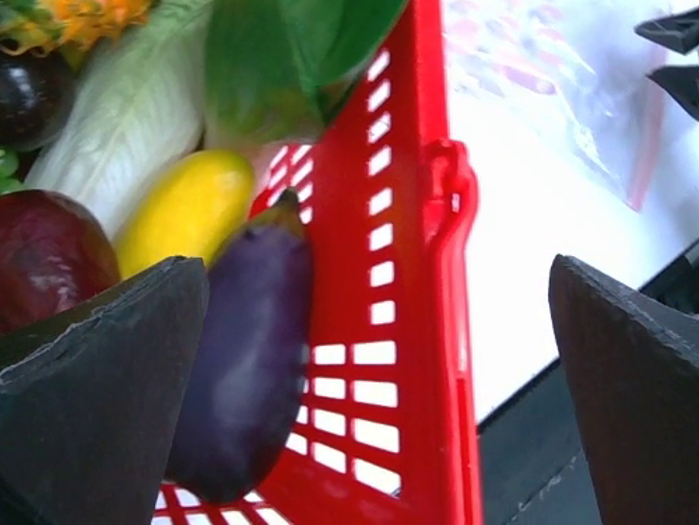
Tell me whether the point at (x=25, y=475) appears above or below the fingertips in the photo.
Below
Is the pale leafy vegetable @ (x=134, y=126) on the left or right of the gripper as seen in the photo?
Left
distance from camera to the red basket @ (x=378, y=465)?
Approx. 23.6 centimeters
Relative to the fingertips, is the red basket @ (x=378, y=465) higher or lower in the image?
Lower
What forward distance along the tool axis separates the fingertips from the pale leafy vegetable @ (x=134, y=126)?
Approx. 16.5 centimeters
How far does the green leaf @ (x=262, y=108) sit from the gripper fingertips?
Approx. 14.8 centimeters
